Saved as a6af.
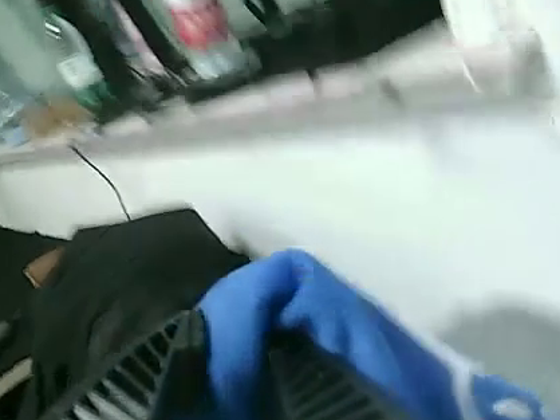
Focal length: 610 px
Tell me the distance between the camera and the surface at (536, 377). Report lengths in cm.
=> 49.1 centimeters
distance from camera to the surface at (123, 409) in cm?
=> 9.9 centimeters
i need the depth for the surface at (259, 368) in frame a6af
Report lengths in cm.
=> 11.9 centimeters
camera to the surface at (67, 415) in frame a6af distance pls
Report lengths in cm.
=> 9.7 centimeters
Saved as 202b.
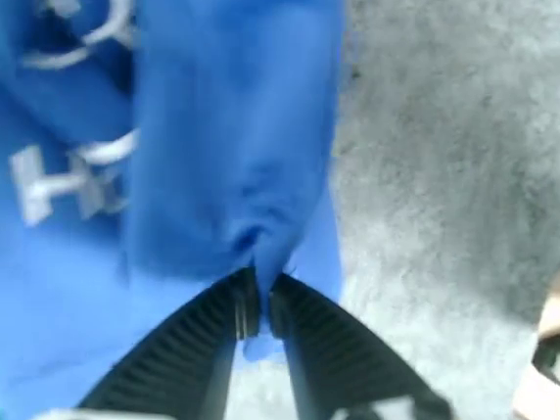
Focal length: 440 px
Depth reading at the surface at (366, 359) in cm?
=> 9.4 centimeters
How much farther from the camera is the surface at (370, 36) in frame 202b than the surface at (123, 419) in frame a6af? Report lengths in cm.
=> 2.6 centimeters
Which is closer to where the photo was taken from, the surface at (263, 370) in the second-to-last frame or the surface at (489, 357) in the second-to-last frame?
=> the surface at (263, 370) in the second-to-last frame
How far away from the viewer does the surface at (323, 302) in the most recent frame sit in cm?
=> 11.6 centimeters
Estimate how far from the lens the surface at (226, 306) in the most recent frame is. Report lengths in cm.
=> 11.6 centimeters
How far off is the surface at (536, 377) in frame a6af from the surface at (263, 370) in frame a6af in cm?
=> 43.4 centimeters
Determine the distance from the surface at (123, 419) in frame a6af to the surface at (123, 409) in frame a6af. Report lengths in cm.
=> 0.2 centimeters
